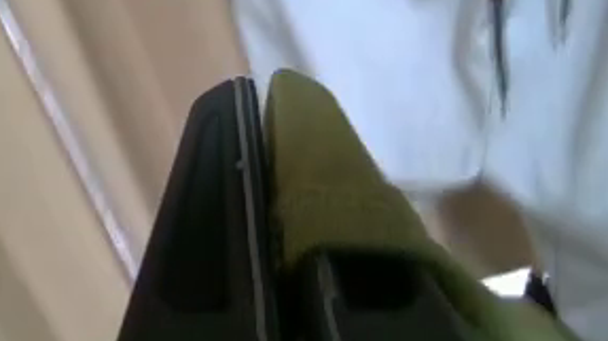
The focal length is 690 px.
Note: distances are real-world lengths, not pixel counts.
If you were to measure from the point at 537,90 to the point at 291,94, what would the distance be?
20.10 inches

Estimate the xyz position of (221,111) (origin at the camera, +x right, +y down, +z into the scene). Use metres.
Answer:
(-0.014, -0.010, 0.113)

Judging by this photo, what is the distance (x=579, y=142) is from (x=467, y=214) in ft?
1.217

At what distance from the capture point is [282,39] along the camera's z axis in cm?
66.3

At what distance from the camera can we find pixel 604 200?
2.003 ft

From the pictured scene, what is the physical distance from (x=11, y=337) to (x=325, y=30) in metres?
0.522

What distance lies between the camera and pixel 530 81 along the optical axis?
589 mm

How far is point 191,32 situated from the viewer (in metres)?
0.684

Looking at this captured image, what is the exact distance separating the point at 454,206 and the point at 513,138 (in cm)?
32.6

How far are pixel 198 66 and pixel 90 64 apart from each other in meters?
0.134

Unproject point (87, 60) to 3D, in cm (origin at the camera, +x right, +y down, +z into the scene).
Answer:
(-19.4, -10.0, 60.3)

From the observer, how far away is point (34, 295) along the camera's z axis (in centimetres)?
81.5

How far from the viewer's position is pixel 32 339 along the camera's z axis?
2.757ft

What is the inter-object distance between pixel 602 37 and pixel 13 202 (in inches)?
22.21

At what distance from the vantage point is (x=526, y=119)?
60.6cm

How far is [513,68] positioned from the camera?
58.8 cm

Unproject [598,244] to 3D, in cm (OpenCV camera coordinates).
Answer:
(25.3, 6.3, 65.0)

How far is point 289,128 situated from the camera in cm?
11.6
